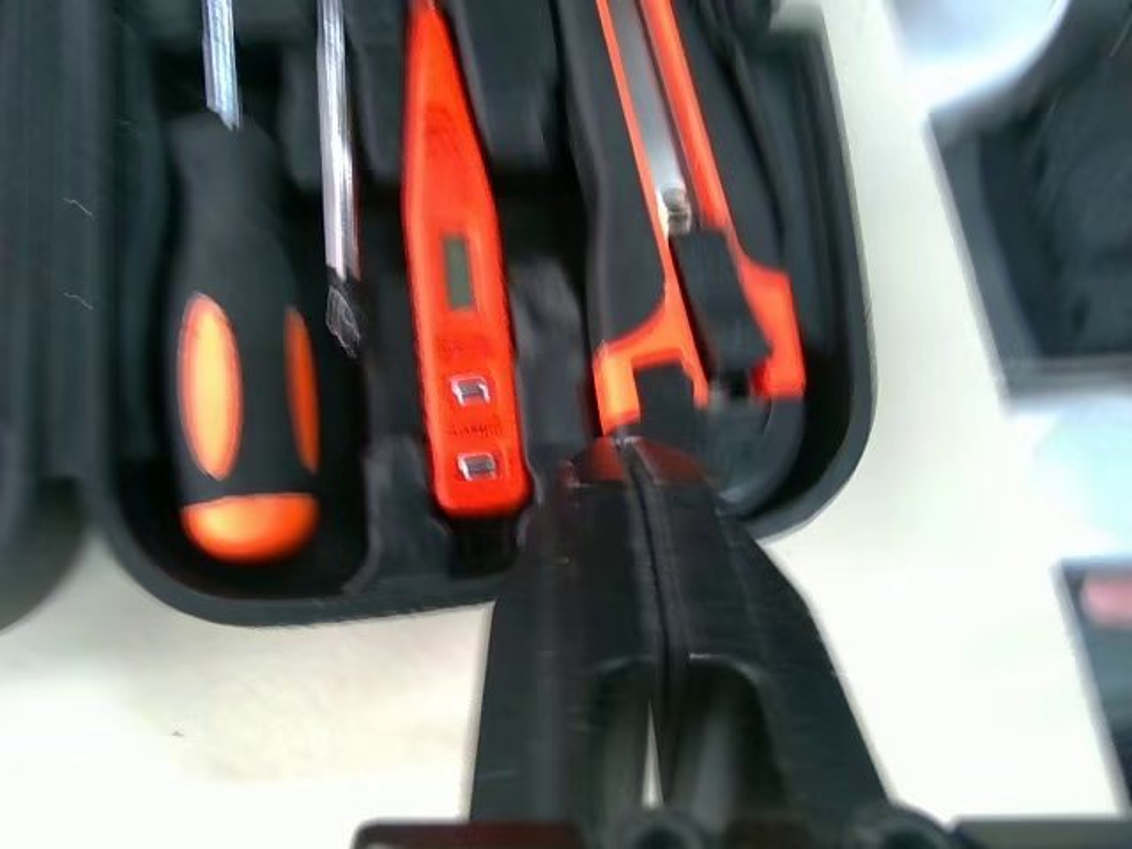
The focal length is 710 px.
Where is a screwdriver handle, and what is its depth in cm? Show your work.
Location: (241, 390)
Opposite edges: (166, 341), (306, 332)
Span in pixels = sqrt((306 - 166)**2 + (341 - 332)**2) = 140 px
Actual span ~ 2.4 cm
Distance from the camera = focal length * actual span / span in pixels = 710 * 2.4 / 140 = 12.2 cm
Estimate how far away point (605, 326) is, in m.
0.125
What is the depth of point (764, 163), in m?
0.142
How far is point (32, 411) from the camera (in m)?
0.119
